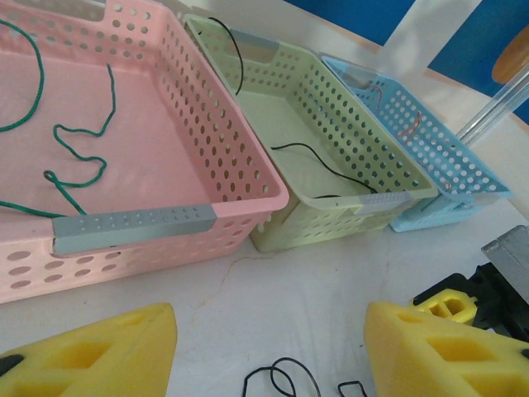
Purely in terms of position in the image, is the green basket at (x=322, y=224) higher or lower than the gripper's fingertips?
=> higher
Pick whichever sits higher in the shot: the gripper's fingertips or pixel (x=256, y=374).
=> the gripper's fingertips
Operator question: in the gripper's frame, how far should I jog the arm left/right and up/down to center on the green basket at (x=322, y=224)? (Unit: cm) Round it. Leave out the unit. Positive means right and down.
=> (+5, +7)
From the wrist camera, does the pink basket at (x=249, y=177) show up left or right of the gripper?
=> left
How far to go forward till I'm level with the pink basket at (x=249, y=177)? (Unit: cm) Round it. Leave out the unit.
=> 17
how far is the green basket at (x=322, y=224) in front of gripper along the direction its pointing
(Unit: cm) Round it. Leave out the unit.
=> 17
